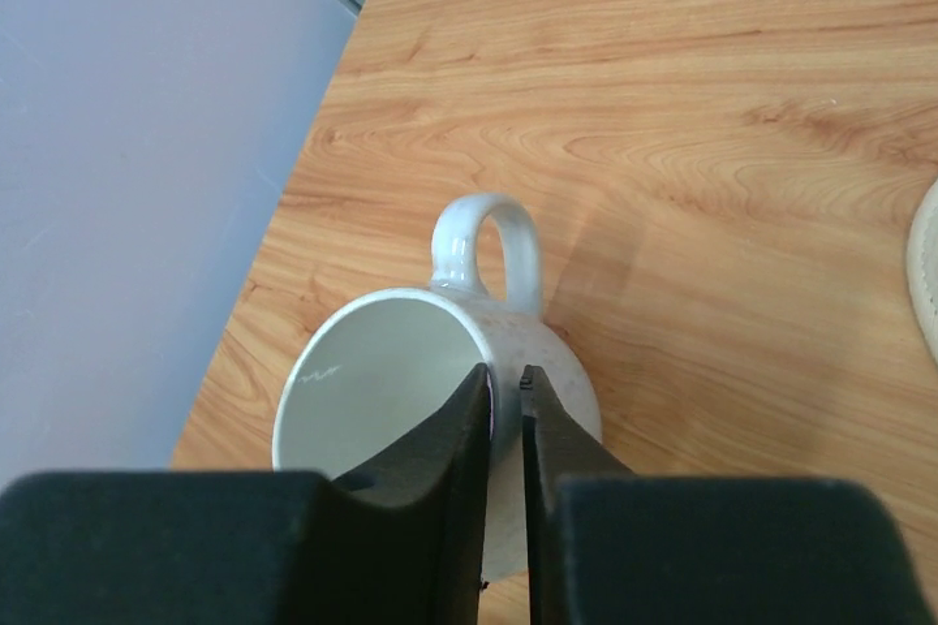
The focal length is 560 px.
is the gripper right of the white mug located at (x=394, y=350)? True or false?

True

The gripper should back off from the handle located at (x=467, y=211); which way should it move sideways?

Right

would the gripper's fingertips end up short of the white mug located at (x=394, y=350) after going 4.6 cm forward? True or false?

False

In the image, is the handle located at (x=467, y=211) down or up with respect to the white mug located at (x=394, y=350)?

Up

